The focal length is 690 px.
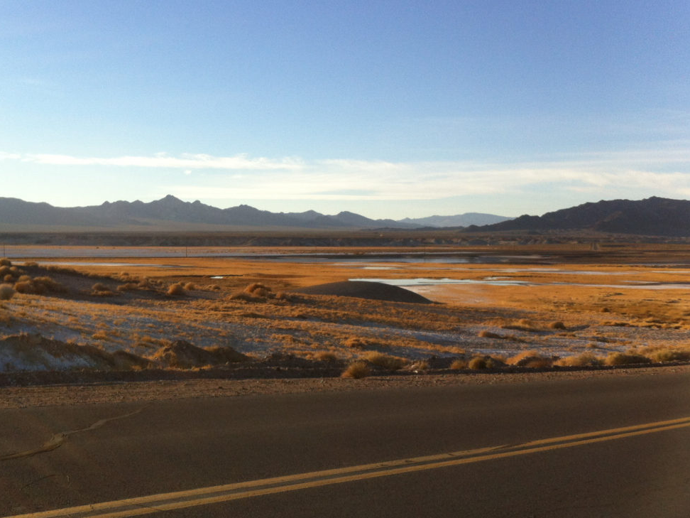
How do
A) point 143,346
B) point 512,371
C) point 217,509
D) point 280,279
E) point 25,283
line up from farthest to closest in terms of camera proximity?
point 280,279
point 25,283
point 143,346
point 512,371
point 217,509

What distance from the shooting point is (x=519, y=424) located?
8.90 metres

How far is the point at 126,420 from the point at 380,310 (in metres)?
29.8

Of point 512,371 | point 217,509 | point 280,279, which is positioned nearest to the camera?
point 217,509

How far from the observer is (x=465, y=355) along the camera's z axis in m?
22.8

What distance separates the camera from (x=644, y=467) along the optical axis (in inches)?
280

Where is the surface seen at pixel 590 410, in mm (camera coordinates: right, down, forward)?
(3551, 2184, 9979)

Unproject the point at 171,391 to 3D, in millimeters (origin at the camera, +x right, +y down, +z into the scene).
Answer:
(-2750, 2093, 11007)

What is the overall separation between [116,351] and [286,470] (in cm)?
1266

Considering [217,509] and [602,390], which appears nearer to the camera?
[217,509]

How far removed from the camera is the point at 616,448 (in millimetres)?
7865

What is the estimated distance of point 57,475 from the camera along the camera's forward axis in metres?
6.35

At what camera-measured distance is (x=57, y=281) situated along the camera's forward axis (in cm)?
3838

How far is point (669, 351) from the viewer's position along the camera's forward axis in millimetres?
20406

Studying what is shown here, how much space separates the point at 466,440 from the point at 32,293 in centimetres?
2866

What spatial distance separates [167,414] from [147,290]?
98.4ft

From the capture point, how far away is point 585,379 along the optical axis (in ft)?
44.2

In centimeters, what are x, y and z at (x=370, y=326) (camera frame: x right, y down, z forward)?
(117, 312, 3202)

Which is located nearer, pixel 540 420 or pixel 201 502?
pixel 201 502

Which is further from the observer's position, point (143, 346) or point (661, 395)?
point (143, 346)

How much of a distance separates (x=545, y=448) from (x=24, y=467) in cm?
542

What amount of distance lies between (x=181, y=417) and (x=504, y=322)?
27950mm

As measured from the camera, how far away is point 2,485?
19.8ft
